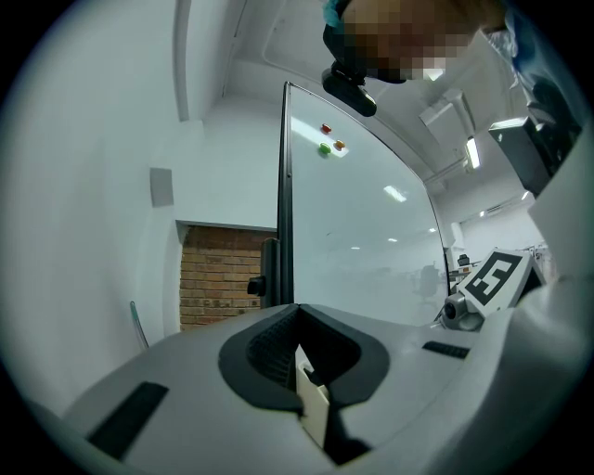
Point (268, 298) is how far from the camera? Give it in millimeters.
149 millimeters

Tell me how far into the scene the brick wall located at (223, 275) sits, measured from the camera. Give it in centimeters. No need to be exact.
87 centimeters

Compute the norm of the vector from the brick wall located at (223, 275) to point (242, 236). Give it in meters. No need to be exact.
0.31 meters

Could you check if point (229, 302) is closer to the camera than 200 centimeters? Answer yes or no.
yes

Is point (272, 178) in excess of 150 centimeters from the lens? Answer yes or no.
no

